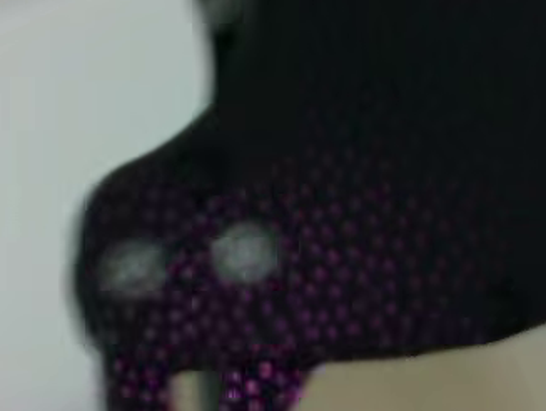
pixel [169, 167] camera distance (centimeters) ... 9.4
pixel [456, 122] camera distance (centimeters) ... 9.8
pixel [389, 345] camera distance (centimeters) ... 9.5
